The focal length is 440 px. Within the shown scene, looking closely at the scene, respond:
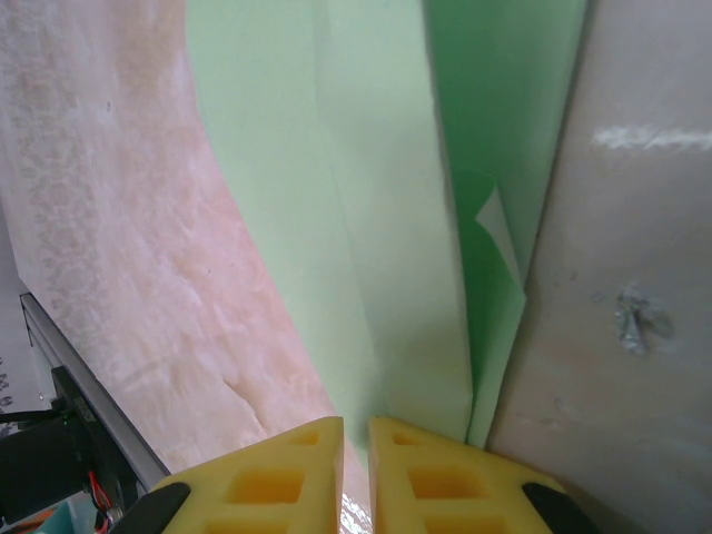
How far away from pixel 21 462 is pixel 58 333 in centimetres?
14.0

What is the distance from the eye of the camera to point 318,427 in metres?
0.08

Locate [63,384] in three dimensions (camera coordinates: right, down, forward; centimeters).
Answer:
(-23.2, 8.9, 34.3)

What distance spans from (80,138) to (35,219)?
0.637ft

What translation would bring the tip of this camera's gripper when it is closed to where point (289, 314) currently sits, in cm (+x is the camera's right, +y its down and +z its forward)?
(-1.7, -2.5, 1.2)

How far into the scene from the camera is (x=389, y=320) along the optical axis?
8.2 cm

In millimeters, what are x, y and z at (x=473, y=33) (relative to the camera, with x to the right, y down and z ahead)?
(16, -33, 60)

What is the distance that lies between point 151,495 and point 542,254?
0.06 m

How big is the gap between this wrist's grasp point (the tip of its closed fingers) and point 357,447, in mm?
8

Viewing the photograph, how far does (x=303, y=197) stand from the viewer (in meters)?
0.09

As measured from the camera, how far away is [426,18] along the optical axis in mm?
61

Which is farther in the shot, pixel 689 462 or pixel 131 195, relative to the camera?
pixel 131 195

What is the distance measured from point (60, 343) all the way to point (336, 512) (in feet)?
1.36

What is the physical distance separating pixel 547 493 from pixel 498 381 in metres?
0.02

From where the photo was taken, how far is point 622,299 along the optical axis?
0.06m

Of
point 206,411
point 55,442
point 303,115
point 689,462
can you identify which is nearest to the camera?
point 689,462

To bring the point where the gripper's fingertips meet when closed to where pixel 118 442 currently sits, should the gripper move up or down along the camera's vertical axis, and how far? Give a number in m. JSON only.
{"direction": "down", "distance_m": 0.077}

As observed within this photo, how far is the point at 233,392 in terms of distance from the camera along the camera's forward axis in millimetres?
145

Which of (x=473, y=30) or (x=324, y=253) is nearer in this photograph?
(x=473, y=30)

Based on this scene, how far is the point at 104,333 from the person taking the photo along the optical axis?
10.32 inches

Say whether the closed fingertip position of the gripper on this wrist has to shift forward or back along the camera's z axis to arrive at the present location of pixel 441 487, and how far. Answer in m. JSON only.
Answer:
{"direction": "back", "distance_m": 0.022}

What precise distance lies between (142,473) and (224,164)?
0.23 metres

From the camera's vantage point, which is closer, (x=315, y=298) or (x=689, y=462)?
(x=689, y=462)

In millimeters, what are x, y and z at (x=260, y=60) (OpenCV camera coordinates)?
(-20, -44, 91)

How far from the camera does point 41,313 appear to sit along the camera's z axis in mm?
467

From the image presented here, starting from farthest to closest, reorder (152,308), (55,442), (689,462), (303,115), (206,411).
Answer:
(55,442), (152,308), (206,411), (303,115), (689,462)

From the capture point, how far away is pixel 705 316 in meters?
0.05
